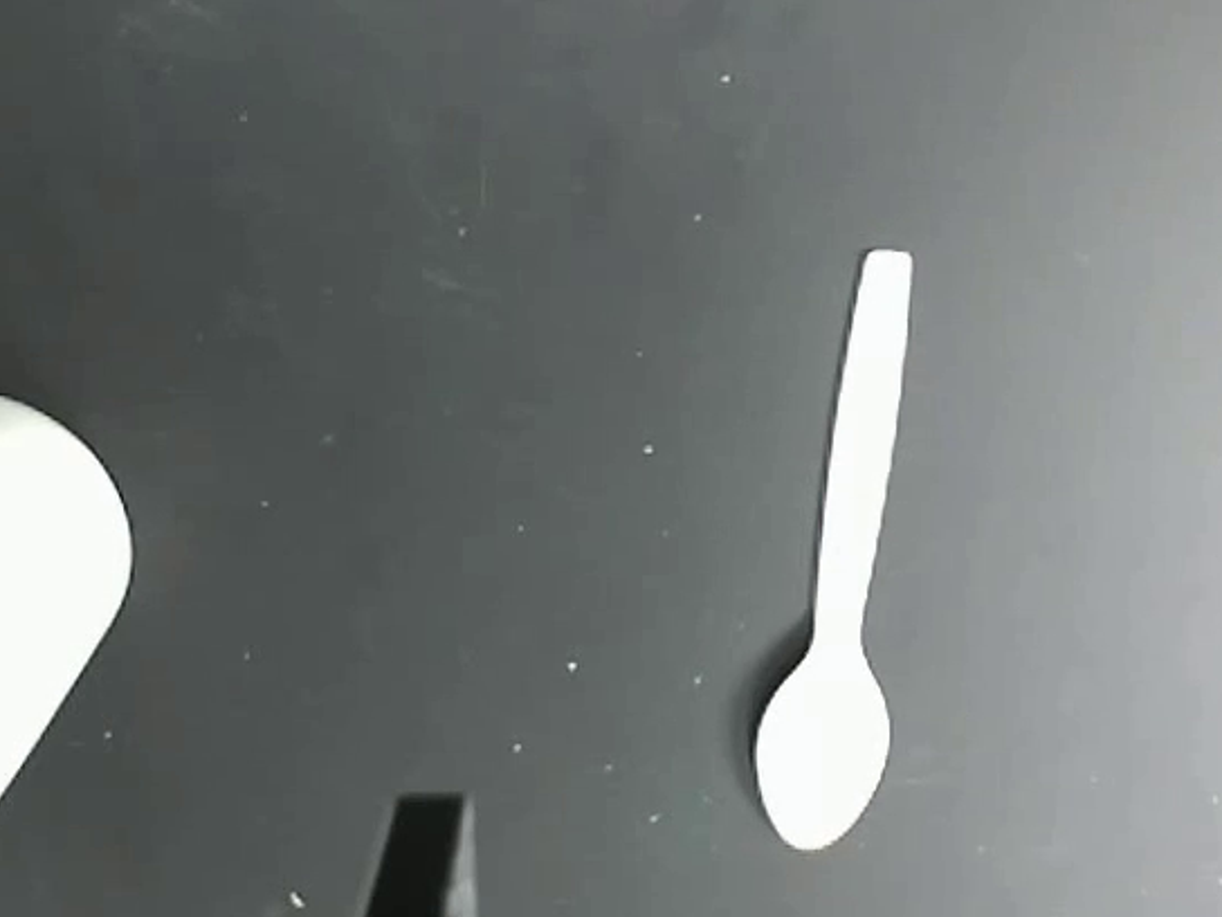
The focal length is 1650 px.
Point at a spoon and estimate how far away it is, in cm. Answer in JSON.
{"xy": [821, 733], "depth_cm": 40.2}
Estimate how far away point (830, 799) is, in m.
0.41
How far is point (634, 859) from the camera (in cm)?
41.6
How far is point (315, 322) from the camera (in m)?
0.37
